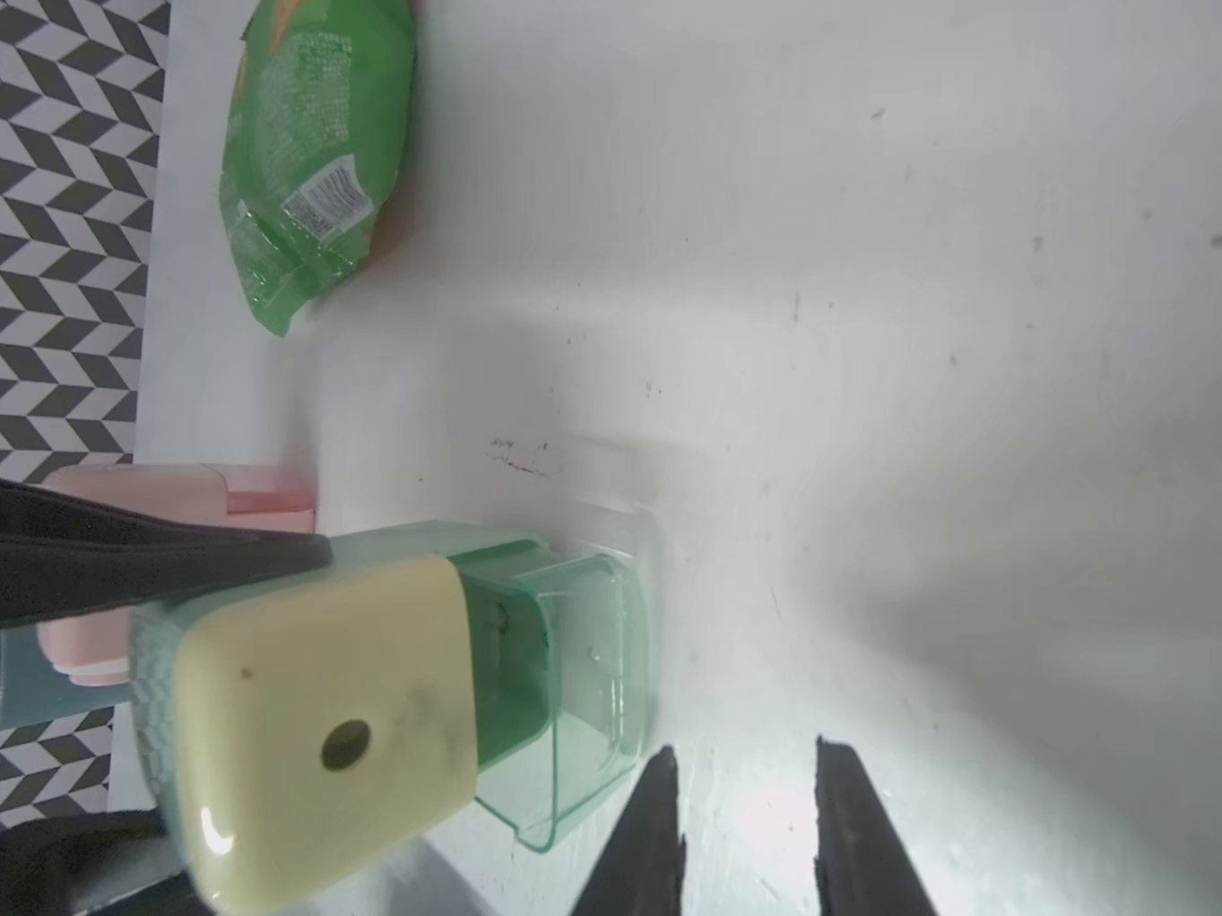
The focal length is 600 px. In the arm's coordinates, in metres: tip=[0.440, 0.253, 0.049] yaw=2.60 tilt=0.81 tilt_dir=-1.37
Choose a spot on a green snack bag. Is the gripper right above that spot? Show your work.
Green snack bag: pixel (318, 103)
Where the gripper would land: (828, 708)
Gap right in the image ≈ -0.166 m
Gap up in the image ≈ 0.164 m
Image right, in the arm's axes = (cos(yaw), sin(yaw)) = (cos(2.60), sin(2.60)) = (-0.857, 0.516)
Image up, in the arm's axes = (-sin(yaw), cos(yaw)) = (-0.516, -0.857)
Move = gap right * image right + gap up * image up = -0.166 * (-0.857, 0.516) + 0.164 * (-0.516, -0.857) = (0.058, -0.226) m
New position = tip + move = (0.440, 0.253) + (0.058, -0.226) = (0.498, 0.027) m
Distance to move = sqrt(0.058^2 + (-0.226)^2) = 0.233 m
Lined up (within 0.02 m)? 0.233 >= 0.02, so no
